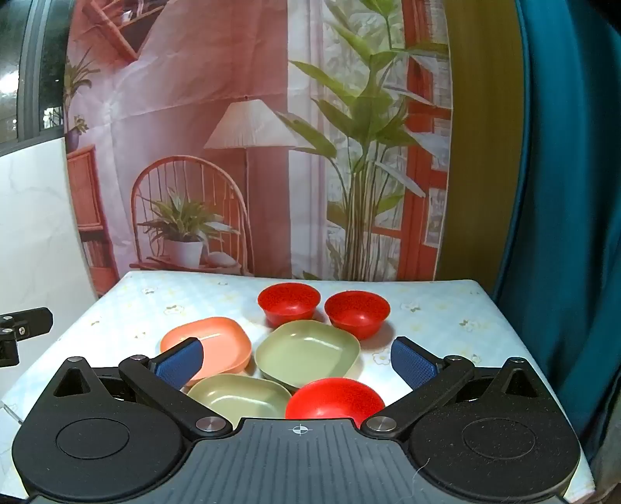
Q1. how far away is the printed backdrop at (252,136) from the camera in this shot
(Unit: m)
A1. about 0.672 metres

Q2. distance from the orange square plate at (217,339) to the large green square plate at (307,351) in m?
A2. about 0.162 metres

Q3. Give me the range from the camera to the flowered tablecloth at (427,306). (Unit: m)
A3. about 0.592 metres

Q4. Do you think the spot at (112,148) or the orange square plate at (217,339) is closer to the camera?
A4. the orange square plate at (217,339)

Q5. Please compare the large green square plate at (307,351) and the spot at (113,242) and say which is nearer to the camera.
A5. the large green square plate at (307,351)

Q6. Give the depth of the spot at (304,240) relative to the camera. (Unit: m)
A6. about 0.777 metres

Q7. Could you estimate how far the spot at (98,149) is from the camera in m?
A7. about 0.751 metres

